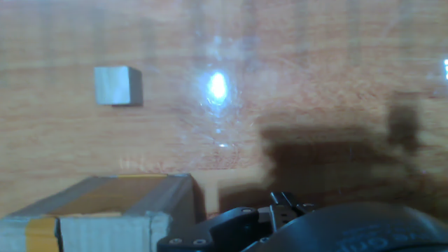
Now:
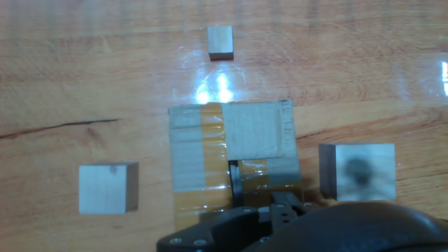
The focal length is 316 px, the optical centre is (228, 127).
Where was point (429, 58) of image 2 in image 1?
[410, 107]
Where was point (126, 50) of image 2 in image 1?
[2, 92]
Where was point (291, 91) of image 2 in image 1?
[219, 149]
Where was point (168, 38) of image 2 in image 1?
[55, 75]
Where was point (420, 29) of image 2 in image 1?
[400, 66]
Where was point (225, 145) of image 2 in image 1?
out of view
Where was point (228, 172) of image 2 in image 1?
out of view
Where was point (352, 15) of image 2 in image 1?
[304, 46]
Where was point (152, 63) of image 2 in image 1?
[35, 109]
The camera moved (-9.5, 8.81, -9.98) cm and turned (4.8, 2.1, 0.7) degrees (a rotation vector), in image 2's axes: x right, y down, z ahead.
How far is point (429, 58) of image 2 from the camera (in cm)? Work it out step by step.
Match in image 1: (410, 107)
Lens distortion: small
Corrected for the turn = (410, 107) rotated by (-4.8, -2.1, -0.7) degrees = (394, 132)
Disparity in y = 132 - 58 = 74 px
Pixels from centre = 132 - 127 = 5 px
Depth = (focal length * move down - pixels from centre * move ahead) / disparity = (316 * 8.81 - 5 * (-9.98)) / 74 = (2783.96 - (-49.9)) / 74 = 2833.86 / 74 = 38.3 cm
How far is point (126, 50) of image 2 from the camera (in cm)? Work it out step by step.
Match in image 1: (2, 92)
Lens distortion: small
Corrected for the turn = (2, 92) rotated by (-4.8, -2.1, -0.7) degrees = (-15, 121)
Disparity in x = -15 - 126 = -141 px
Pixels from centre = -15 - 228 = -243 px
Depth = (focal length * move right - pixels from centre * move ahead) / disparity = (316 * (-9.5) - (-243) * (-9.98)) / (-141) = (-3002 - 2425.14) / (-141) = -5427.14 / (-141) = 38.5 cm
